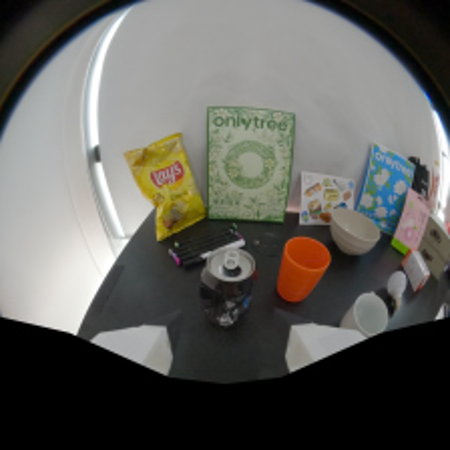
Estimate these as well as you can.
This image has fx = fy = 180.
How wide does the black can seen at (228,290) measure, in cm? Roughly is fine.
6
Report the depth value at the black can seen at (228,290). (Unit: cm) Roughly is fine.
18
